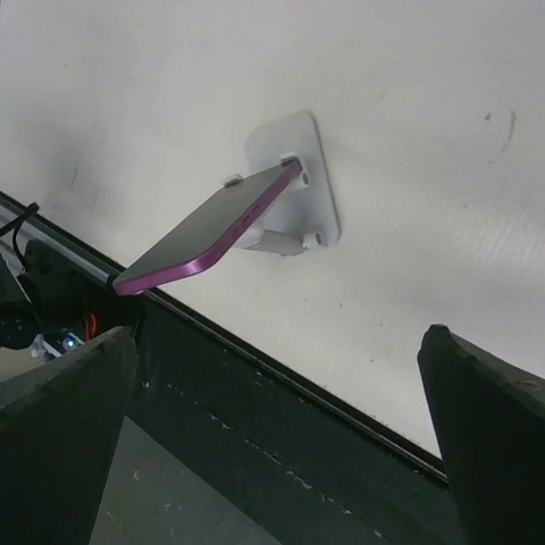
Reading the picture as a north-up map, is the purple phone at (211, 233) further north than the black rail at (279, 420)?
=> Yes.
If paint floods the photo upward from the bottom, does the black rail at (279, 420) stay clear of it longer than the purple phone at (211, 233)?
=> No.
